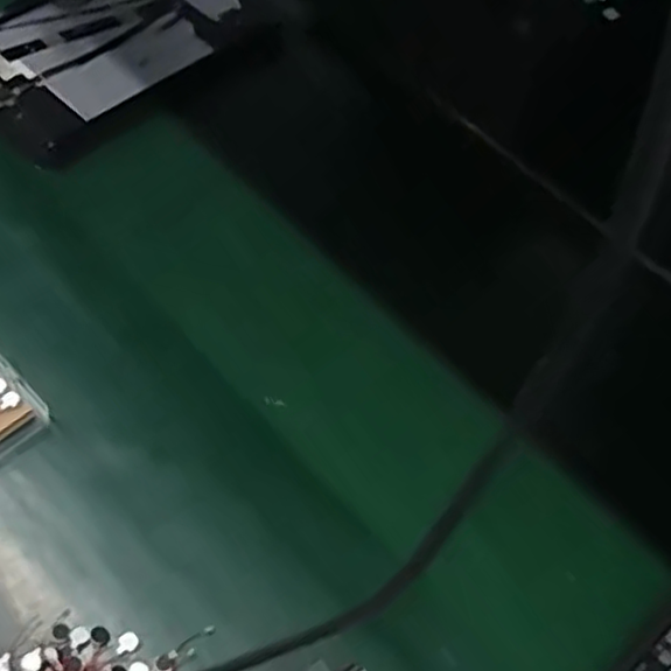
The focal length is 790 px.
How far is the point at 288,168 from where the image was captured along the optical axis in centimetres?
71.3

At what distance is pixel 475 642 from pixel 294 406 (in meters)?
0.179

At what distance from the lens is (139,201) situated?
0.571 metres

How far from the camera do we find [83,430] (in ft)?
1.489

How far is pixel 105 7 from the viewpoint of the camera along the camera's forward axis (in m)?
0.664

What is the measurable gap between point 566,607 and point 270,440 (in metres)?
0.193

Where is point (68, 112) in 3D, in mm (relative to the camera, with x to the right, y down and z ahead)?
(-197, -161, 588)

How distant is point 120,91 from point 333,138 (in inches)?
7.55

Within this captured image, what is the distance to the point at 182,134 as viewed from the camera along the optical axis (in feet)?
1.981

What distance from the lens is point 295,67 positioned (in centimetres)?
67.7

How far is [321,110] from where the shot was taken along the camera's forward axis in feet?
2.298

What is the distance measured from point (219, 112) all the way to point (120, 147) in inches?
4.41

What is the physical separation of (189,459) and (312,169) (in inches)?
13.83

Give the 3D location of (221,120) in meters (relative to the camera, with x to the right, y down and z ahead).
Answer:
(-0.097, -0.175, 0.671)

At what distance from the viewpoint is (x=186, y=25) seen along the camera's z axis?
66.1cm

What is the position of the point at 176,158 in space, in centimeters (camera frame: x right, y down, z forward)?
(-11.9, -12.9, 59.4)

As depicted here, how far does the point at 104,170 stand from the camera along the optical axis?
0.576 meters
